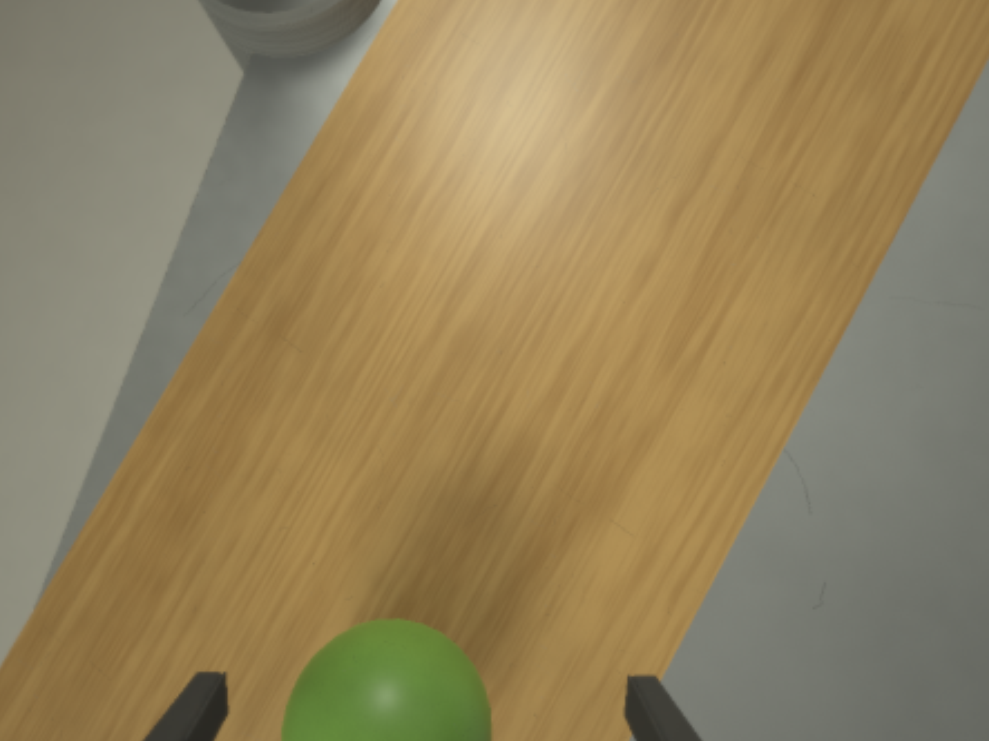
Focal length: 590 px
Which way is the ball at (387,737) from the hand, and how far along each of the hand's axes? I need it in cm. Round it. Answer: The hand-frame displacement from the fingertips to the ball at (387,737) is 1 cm to the left, 4 cm down and 4 cm forward.
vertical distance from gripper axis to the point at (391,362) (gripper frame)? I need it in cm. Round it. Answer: In the wrist view, the vertical jog that puts the tool tip in line with the point at (391,362) is 5 cm up.
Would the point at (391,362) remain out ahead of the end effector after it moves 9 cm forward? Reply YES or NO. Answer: YES
